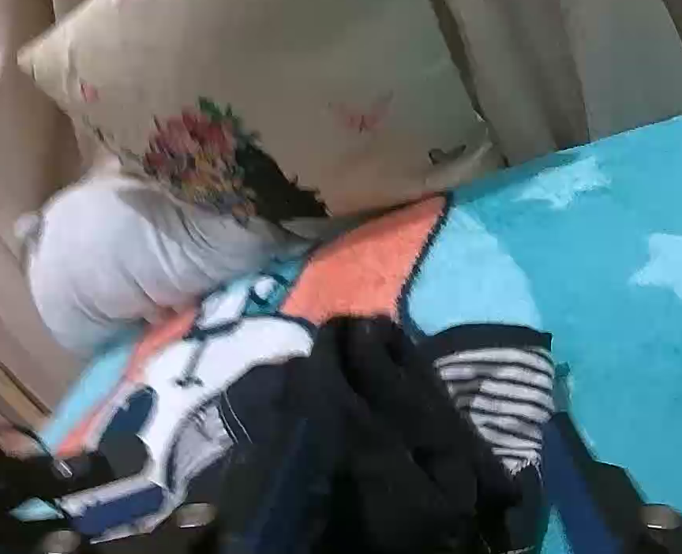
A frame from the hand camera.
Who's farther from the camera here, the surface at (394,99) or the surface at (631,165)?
The surface at (394,99).
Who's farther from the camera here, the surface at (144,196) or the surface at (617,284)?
The surface at (144,196).
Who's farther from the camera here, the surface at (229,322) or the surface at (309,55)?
The surface at (229,322).
